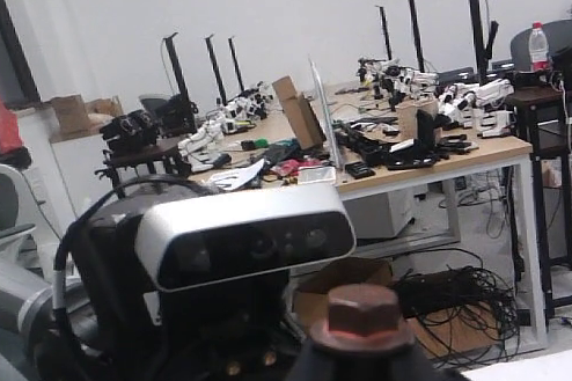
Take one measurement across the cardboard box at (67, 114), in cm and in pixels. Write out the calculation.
Physical size ~ 20.1 cm
Opposite edges: (57, 118), (85, 108)
Size in the image = sqrt((85 - 57)**2 + (118 - 108)**2) = 30 px
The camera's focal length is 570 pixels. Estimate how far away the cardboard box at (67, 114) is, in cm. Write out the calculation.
Distance = focal length * physical size / size in the image = 570 * 20.1 / 30 = 381.9 cm
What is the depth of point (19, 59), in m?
4.01
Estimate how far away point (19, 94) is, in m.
4.05
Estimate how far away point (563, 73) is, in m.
1.93
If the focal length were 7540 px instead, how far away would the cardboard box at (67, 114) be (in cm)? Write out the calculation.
Distance = focal length * physical size / size in the image = 7540 * 20.1 / 30 = 5051.8 cm
